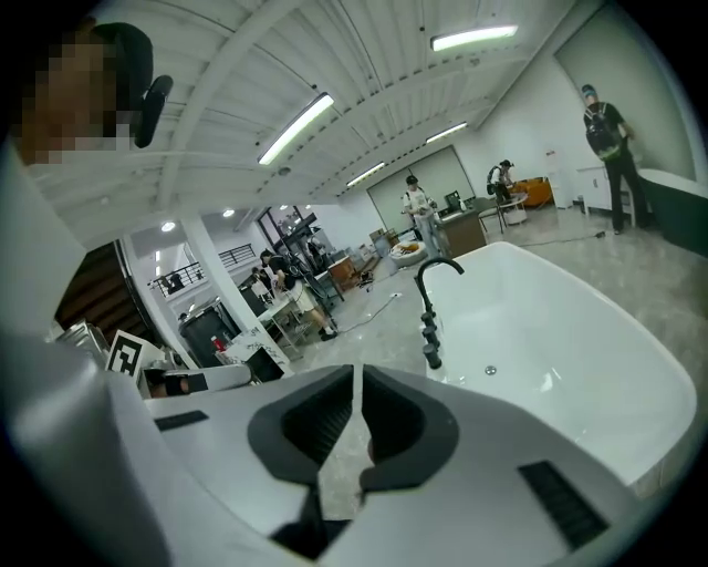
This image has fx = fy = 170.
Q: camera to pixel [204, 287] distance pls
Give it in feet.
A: ~18.4 ft.
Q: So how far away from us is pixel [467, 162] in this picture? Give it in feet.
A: ~12.6 ft.
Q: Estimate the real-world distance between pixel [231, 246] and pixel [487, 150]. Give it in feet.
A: ~33.5 ft.
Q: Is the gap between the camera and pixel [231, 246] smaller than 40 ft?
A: Yes.
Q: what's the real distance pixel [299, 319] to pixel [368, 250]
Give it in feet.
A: ~12.1 ft.
